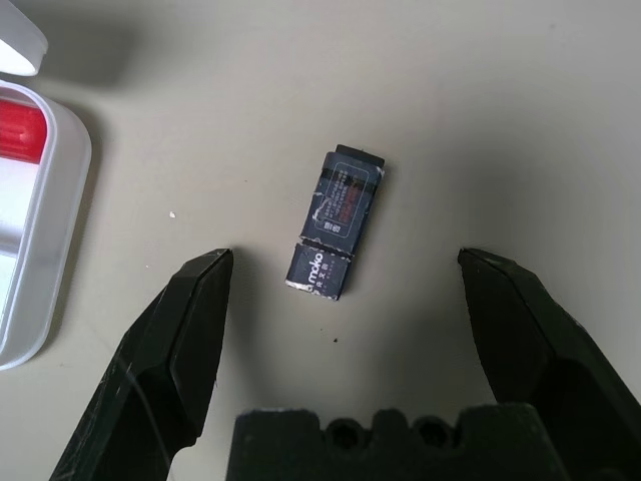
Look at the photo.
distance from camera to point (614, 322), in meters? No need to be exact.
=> 0.11 meters
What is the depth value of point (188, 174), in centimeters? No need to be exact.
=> 12 centimeters
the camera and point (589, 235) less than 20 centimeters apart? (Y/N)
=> Y
